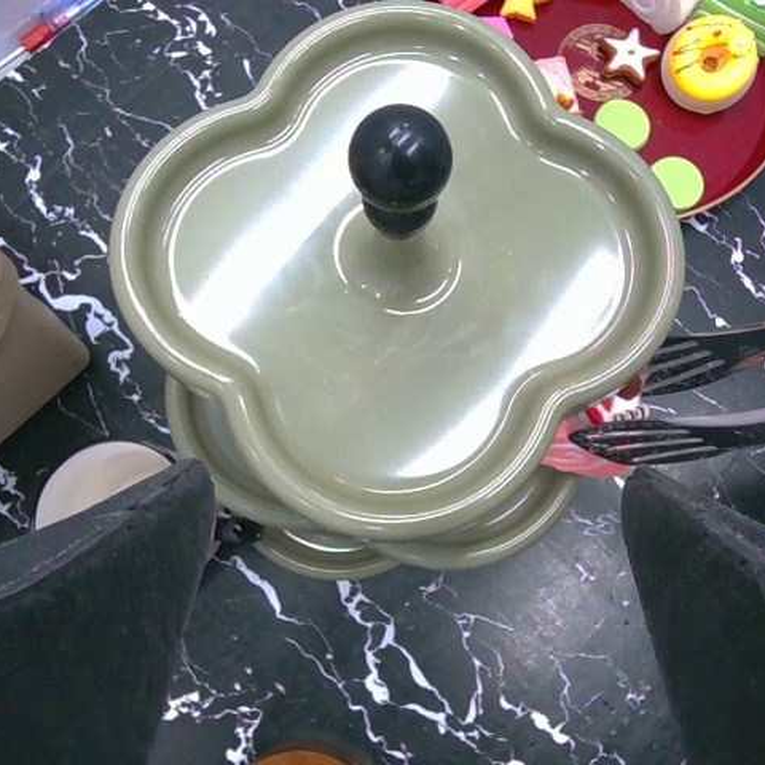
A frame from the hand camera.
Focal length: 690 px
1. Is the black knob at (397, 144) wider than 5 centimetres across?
No
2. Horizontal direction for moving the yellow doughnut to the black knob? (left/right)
Left
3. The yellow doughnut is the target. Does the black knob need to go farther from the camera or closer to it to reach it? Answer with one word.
Farther
